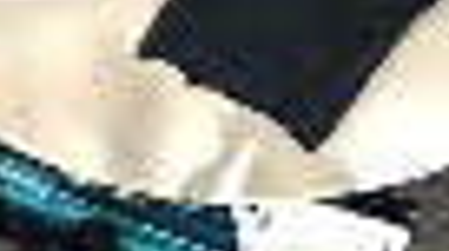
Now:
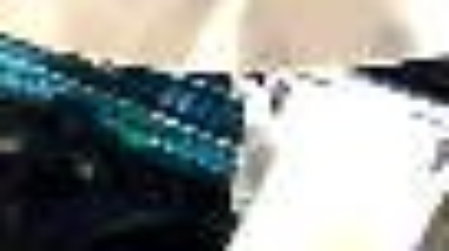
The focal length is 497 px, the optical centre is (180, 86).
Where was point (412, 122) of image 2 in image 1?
[360, 235]
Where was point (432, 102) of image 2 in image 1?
[373, 220]
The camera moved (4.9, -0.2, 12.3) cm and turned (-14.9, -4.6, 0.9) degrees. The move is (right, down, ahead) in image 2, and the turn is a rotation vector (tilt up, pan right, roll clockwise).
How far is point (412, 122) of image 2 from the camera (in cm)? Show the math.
Match in image 1: (360, 235)
Lens distortion: too large to triangulate
Depth ≈ 27.0 cm
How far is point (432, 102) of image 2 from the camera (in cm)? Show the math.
Match in image 1: (373, 220)
Lens distortion: too large to triangulate
Depth ≈ 26.1 cm
